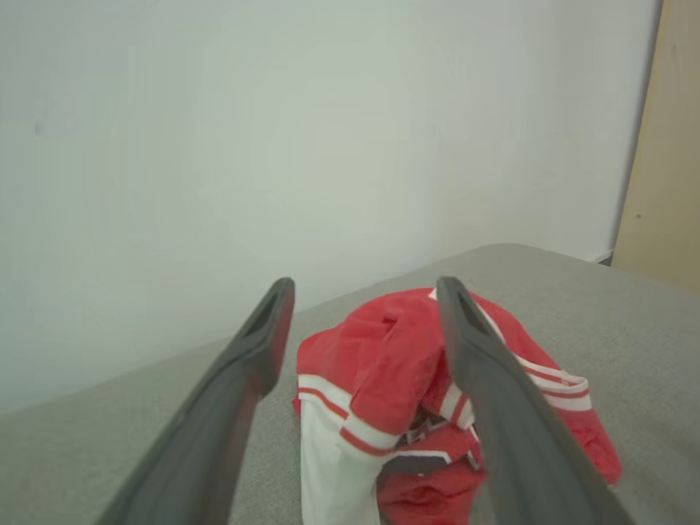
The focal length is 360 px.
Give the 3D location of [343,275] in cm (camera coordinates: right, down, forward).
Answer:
(-1.3, 2.6, 66.8)

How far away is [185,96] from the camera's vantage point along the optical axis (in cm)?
47.7

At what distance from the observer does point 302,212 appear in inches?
23.57

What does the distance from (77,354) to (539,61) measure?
40.36 inches

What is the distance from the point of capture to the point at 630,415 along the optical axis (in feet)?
0.849

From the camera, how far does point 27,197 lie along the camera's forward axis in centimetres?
41.8

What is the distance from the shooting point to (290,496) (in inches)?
8.29

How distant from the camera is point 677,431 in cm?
24.5

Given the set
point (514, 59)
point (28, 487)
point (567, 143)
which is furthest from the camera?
point (567, 143)

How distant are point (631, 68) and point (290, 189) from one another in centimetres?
100.2

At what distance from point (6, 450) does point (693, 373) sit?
0.574 metres

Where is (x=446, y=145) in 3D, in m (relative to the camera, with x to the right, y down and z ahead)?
(0.193, -0.235, 0.715)

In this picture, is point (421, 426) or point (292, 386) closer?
point (421, 426)

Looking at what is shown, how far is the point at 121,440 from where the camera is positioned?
0.256 metres

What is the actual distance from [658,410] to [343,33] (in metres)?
0.615

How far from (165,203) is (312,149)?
9.19 inches

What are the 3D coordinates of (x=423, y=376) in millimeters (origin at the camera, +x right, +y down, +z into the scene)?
(35, 54, 165)

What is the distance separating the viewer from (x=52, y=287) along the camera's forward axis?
450mm

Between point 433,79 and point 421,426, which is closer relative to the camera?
point 421,426

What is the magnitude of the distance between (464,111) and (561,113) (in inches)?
13.41

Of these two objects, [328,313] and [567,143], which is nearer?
[328,313]

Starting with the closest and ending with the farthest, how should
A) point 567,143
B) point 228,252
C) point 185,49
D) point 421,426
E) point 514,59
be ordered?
point 421,426, point 185,49, point 228,252, point 514,59, point 567,143

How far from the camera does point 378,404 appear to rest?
0.521ft
